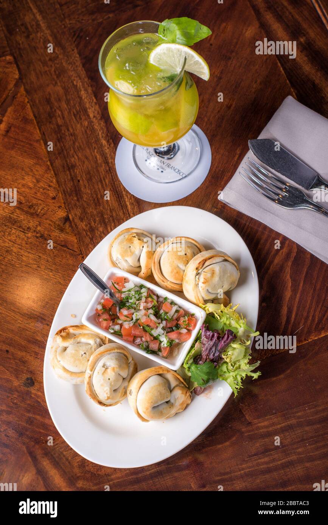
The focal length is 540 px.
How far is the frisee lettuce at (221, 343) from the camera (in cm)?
56.6
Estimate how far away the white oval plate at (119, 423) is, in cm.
58.4
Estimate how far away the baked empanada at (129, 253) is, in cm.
59.0
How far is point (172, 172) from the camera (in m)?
0.633
